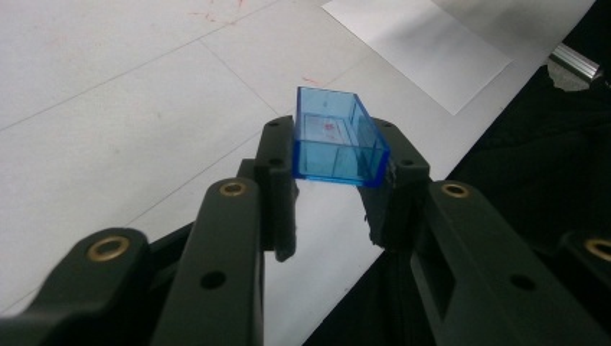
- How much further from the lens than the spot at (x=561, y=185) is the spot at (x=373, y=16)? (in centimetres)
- 5.5 centimeters
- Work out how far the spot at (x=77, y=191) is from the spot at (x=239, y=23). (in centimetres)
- 16.8 centimeters
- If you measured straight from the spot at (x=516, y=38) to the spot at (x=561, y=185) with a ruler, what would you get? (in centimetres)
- 16.4 centimeters
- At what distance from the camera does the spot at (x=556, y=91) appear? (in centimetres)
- 31.9 centimeters
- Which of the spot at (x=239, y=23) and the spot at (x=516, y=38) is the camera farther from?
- the spot at (x=516, y=38)
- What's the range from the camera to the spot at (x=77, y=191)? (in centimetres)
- 16.9 centimeters
